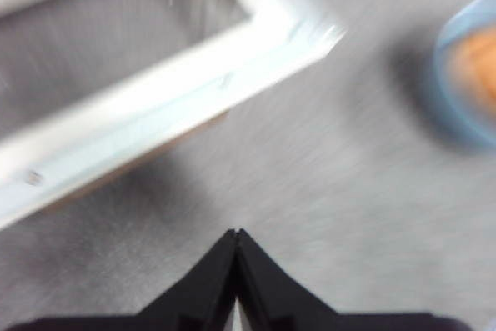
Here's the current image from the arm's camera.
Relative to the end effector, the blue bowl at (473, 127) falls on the right.
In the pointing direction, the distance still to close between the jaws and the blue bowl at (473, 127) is 159 millimeters.
